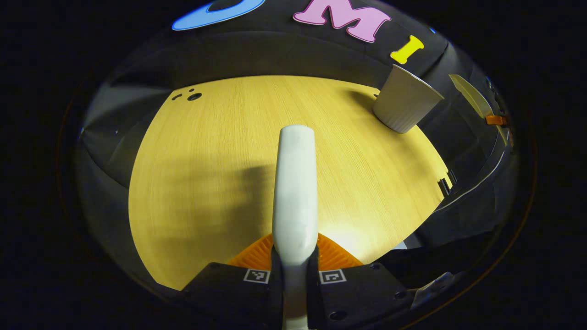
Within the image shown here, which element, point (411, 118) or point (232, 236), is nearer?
point (232, 236)

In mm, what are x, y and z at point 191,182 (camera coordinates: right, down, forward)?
(-188, 28, 226)

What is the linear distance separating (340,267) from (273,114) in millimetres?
361

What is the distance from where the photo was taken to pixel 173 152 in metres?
0.245

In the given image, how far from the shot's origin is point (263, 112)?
338 millimetres

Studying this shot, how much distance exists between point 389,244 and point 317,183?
0.220 metres

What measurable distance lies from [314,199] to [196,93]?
53.1cm

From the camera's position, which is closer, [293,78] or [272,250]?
[272,250]

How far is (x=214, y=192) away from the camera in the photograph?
8.91 inches

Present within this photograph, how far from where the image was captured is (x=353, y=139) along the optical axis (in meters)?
0.342

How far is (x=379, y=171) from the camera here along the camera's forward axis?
30.6cm

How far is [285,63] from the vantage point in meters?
0.421

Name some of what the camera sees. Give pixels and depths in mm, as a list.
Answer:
- garbage bin (406, 100): 294 mm
- wooden table (206, 160): 252 mm
- white broom (296, 183): 122 mm

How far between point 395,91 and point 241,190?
1.708 ft

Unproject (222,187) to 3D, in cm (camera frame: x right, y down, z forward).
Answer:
(-12.3, 3.6, 23.4)

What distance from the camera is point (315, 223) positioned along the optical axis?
4.39 inches

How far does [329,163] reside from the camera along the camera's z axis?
0.293m

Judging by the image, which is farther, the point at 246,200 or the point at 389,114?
the point at 389,114
